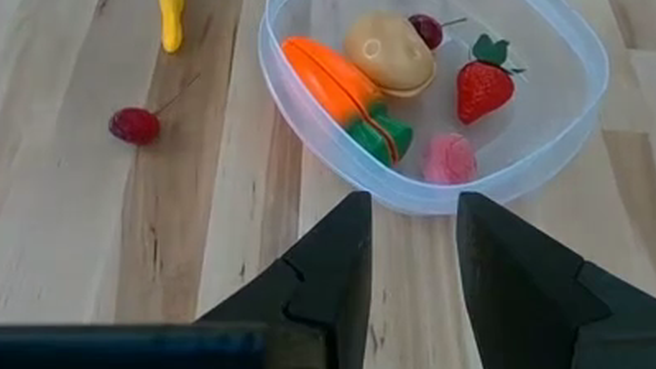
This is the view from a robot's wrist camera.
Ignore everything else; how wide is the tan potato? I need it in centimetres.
3.7

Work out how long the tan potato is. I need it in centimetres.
5.4

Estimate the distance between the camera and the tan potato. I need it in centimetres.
28.5

